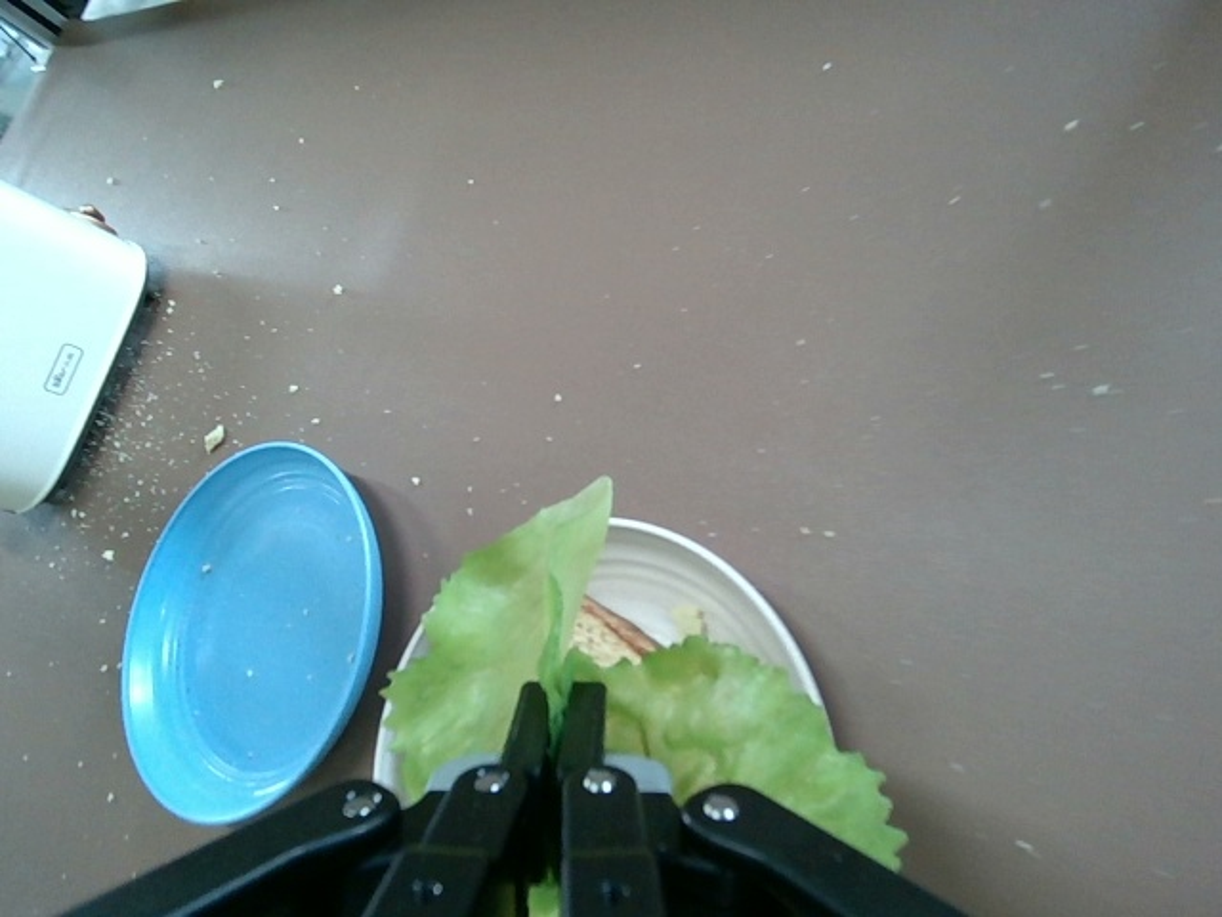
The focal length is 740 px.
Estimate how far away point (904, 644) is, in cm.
25.8
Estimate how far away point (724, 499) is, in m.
0.307
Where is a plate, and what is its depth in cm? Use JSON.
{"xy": [256, 610], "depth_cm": 41.9}
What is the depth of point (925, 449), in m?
0.274
